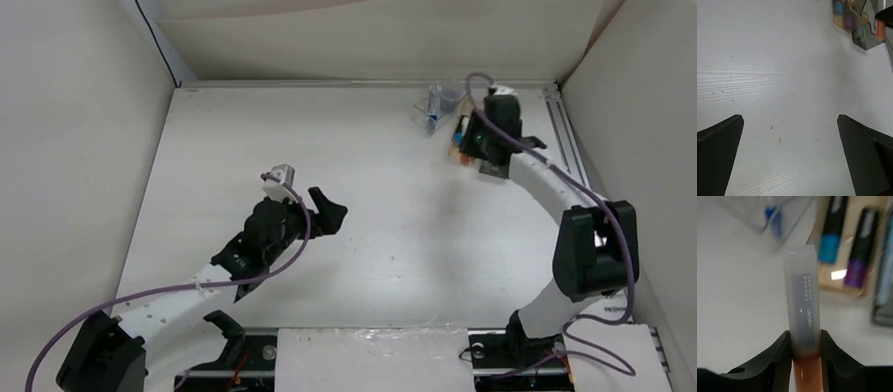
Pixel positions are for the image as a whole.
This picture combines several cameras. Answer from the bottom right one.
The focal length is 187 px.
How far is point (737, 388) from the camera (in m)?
0.046
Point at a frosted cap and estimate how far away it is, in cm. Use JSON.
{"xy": [803, 295], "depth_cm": 12.1}
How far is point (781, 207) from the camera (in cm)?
27.6
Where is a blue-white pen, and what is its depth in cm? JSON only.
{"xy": [776, 228], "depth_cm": 25.8}
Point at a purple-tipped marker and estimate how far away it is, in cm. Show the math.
Location: (860, 249)
Endpoints: (852, 287), (873, 207)
Span in the image = sqrt((873 - 852)^2 + (287 - 207)^2) = 83 px
Actual span: about 10.3 cm
Distance from the camera = focal length * actual span / span in the image = 187 * 10.3 / 83 = 23.2 cm
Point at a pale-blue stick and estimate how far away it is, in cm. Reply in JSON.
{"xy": [890, 257], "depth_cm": 22.1}
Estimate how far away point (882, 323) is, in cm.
24.9
